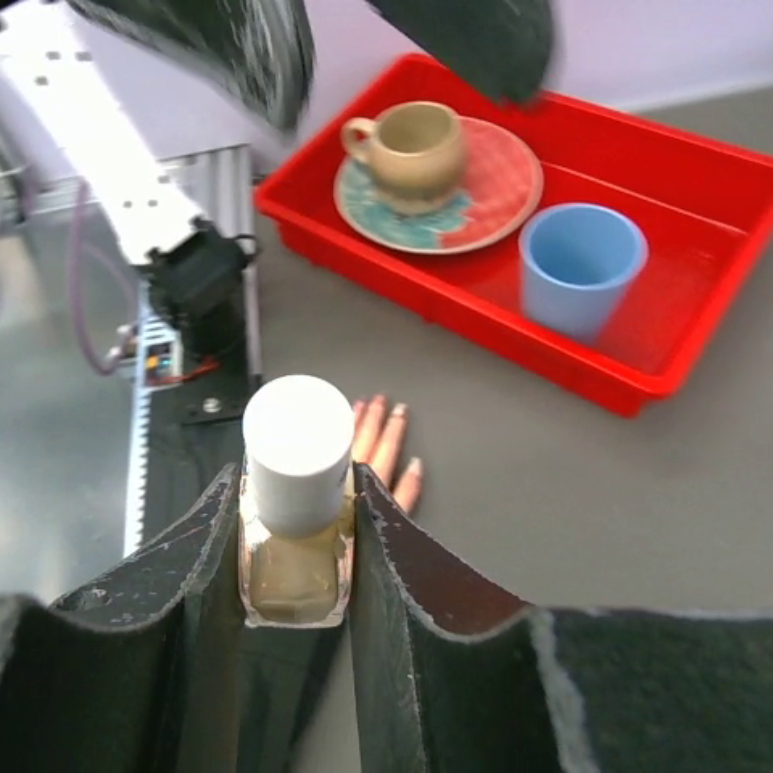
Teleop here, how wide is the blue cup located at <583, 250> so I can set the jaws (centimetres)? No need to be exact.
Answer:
9 centimetres.
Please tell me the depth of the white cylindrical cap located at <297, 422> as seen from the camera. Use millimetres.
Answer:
86 millimetres.
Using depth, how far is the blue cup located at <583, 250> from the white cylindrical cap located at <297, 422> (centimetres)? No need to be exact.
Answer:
51 centimetres.
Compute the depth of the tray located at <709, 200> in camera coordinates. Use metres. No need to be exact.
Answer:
0.62 metres.
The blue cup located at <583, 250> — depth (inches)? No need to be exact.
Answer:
21 inches.
